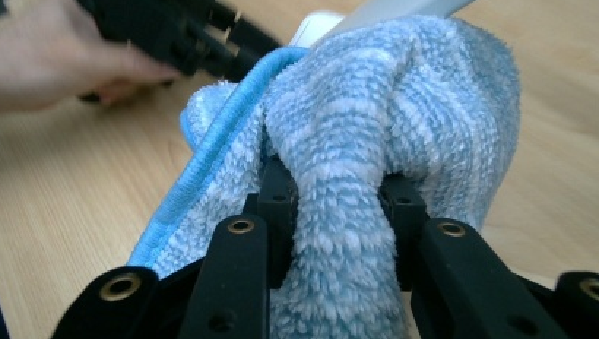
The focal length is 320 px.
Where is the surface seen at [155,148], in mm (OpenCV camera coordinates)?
(-112, -17, 248)

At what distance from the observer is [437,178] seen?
9.2 cm

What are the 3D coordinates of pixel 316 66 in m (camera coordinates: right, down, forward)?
(0.005, -0.030, 0.093)

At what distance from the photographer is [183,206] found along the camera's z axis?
109mm

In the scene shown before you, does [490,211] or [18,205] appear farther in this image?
[18,205]

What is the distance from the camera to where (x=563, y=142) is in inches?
8.57

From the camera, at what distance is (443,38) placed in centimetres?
9.3

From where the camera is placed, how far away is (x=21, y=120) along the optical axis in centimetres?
27.8

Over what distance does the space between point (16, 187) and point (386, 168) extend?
28.6 centimetres

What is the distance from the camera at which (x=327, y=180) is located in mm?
75

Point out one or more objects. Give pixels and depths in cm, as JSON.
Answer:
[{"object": "blue cloth", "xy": [401, 103], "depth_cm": 8.6}]

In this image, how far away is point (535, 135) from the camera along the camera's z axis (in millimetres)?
222

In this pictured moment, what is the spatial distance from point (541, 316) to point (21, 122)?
0.368 m

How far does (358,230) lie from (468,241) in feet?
0.077

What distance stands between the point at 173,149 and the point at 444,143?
21.2 cm

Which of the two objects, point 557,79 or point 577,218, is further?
point 557,79

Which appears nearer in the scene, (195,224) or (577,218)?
(195,224)

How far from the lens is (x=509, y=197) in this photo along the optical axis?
20.2cm
